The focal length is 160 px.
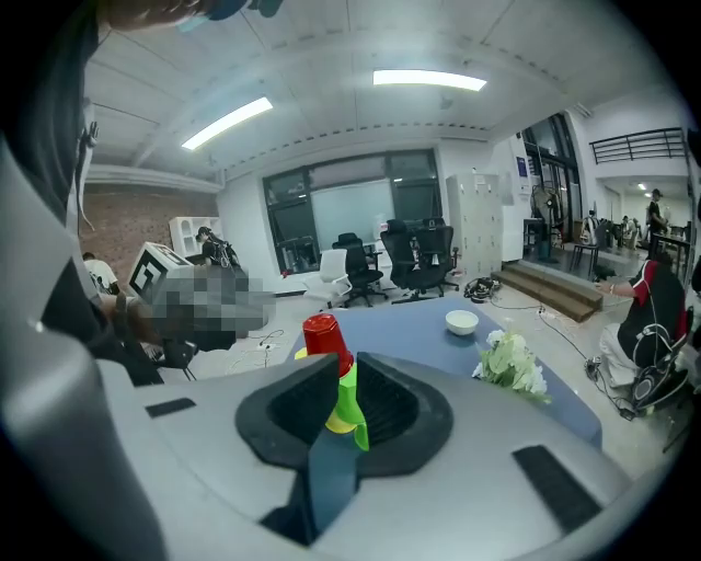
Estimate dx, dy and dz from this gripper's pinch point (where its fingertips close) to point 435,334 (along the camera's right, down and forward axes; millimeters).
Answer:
(281, 137, 368)

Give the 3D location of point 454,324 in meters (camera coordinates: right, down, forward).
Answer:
(0.310, 0.148, 0.431)

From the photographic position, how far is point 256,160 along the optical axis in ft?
8.955

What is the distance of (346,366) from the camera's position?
22.3cm

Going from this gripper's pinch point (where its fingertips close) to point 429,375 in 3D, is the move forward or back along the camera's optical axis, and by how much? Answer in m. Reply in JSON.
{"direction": "back", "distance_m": 0.036}

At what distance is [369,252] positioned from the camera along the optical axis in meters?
3.289

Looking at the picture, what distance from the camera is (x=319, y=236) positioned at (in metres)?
3.414

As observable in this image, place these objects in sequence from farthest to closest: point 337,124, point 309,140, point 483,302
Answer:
point 309,140 > point 337,124 > point 483,302

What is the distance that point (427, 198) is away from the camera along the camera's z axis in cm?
302.7

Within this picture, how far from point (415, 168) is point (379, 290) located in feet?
8.463

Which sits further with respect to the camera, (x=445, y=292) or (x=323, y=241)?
(x=323, y=241)

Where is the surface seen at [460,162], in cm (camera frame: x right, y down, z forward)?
(214.4, -216.1, 246.3)

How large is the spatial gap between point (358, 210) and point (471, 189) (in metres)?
2.108

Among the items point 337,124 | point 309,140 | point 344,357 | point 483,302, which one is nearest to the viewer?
point 344,357

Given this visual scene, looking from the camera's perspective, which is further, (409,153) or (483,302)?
(409,153)

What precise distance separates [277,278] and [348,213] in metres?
2.040

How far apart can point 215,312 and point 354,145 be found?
343.8cm

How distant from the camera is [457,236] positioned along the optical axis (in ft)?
8.490

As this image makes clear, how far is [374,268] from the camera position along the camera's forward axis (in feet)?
9.416

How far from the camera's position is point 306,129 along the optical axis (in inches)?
88.32

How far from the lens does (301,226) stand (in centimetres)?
338.9

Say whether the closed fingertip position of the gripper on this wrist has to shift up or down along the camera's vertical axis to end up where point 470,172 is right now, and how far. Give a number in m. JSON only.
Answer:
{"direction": "up", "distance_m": 1.770}

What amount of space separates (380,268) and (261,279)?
253.9 cm

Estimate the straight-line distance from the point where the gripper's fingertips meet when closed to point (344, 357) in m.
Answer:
0.134

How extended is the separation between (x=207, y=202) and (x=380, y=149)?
3.729 meters

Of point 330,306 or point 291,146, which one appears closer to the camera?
point 330,306

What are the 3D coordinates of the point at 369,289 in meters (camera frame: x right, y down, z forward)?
(0.338, 0.243, 2.693)
